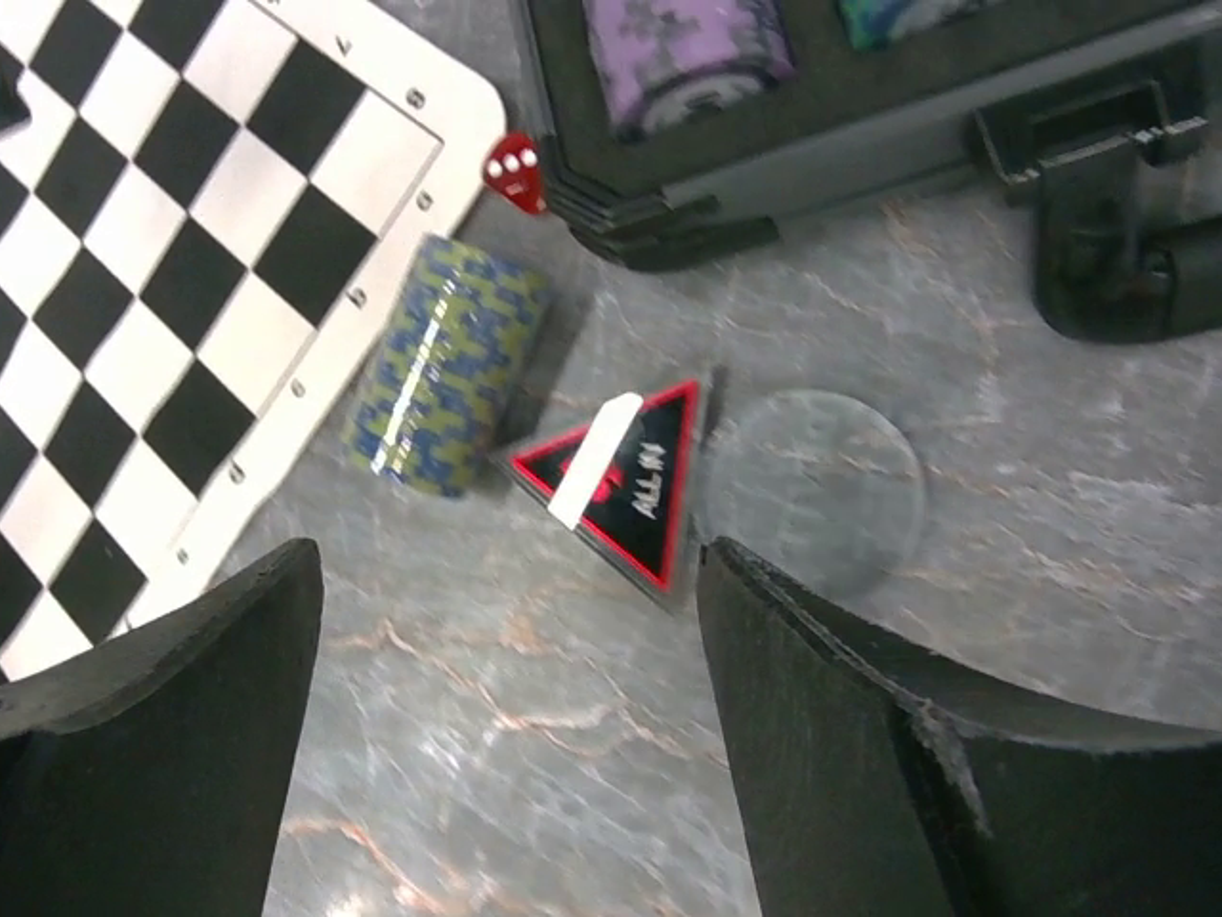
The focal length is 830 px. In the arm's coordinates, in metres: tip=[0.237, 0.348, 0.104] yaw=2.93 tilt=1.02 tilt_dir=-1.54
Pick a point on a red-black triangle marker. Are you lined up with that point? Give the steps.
Red-black triangle marker: at (636, 514)
Going straight down, the gripper lands at: (622, 546)
Error right in the picture: about 0.004 m
Error up in the picture: about 0.008 m
Picture right, in the arm's axes = (cos(yaw), sin(yaw)) = (cos(2.93), sin(2.93)) = (-0.978, 0.210)
Picture up, in the arm's axes = (-sin(yaw), cos(yaw)) = (-0.210, -0.978)
Move = error right * picture right + error up * picture up = 0.004 * (-0.978, 0.210) + 0.008 * (-0.210, -0.978) = (-0.006, -0.007) m
Target = tip + move = (0.237, 0.348) + (-0.006, -0.007) = (0.231, 0.341) m
Distance to move = sqrt((-0.006)^2 + (-0.007)^2) = 0.009 m
Lined up (within 0.02 m)? 0.009 < 0.02, so yes
